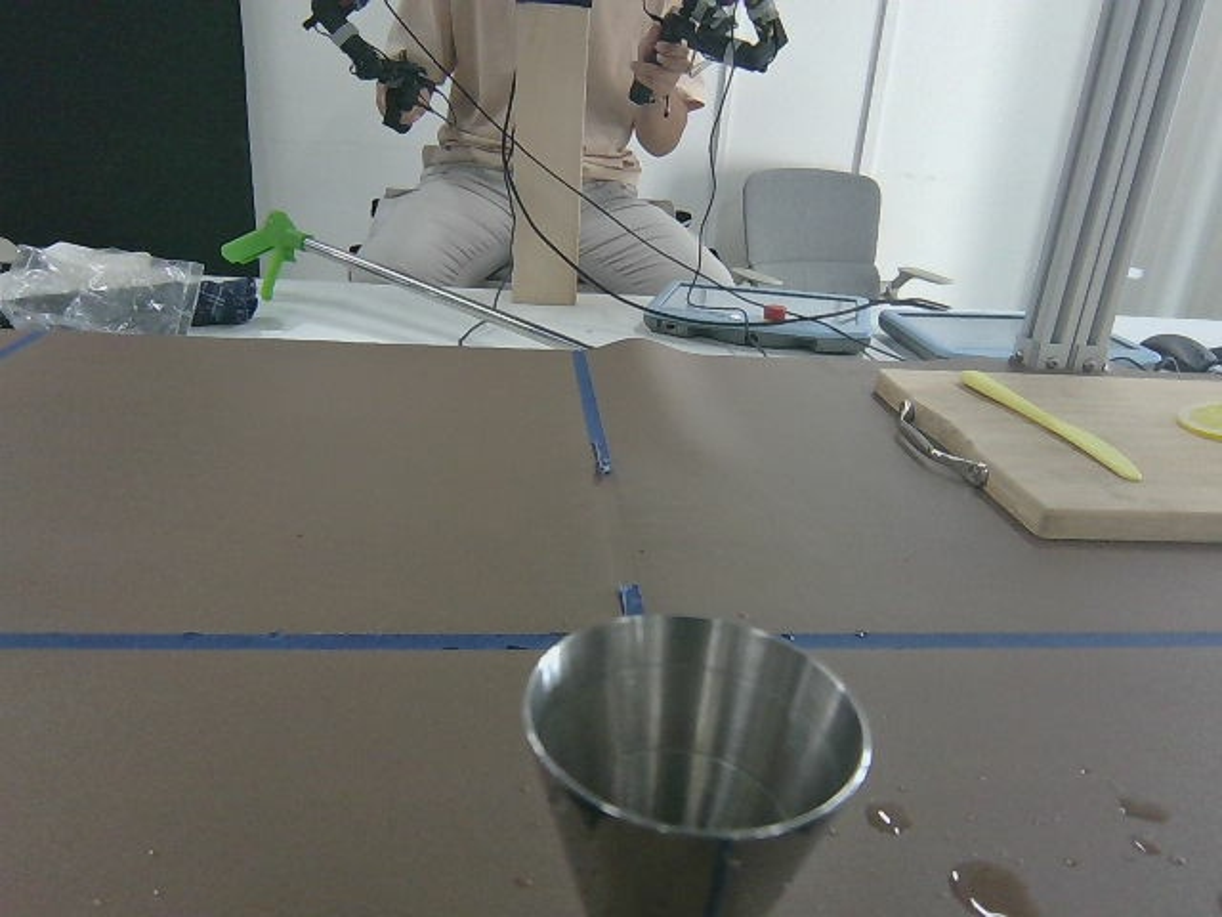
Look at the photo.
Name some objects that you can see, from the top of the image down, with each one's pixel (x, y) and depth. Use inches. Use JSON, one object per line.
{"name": "gray office chair", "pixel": [808, 230], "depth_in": 98.1}
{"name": "green grabber tool", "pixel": [279, 237], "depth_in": 46.9}
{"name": "clear plastic bag", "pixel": [60, 285], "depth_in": 35.2}
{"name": "light blue plastic case", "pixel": [823, 323], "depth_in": 44.8}
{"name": "black computer mouse", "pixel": [1179, 352], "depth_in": 46.6}
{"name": "yellow knife", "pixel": [1093, 446], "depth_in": 20.3}
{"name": "wooden cutting board", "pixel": [1045, 482], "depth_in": 18.5}
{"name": "stainless steel cup", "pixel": [690, 767], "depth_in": 5.8}

